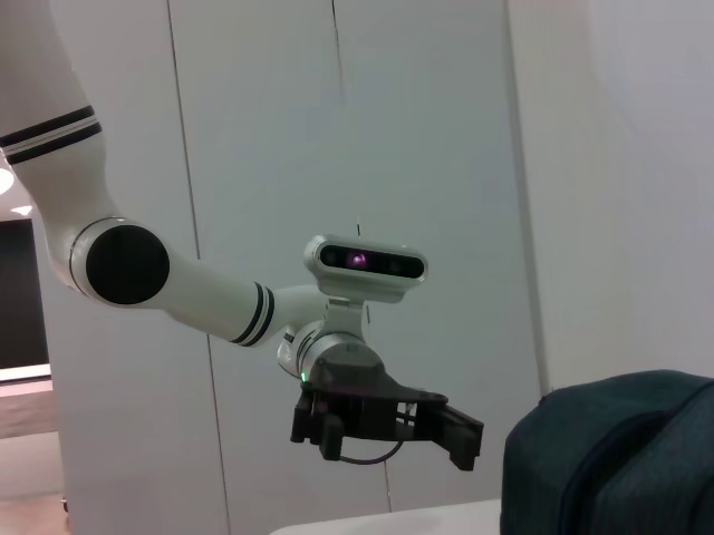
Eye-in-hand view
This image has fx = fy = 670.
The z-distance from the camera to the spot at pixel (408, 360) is 1.482 m.
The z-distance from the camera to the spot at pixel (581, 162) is 1.133 m.
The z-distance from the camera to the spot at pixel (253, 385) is 1.512 m.
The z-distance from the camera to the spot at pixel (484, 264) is 1.461 m.
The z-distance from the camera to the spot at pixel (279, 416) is 1.512 m.
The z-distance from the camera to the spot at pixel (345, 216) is 1.479 m.
